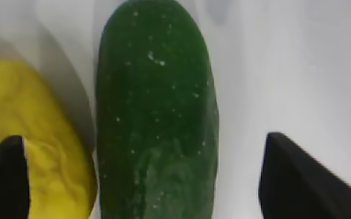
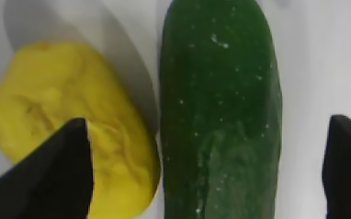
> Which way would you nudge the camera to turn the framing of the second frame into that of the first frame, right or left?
right
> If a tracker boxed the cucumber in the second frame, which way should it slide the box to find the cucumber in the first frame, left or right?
left
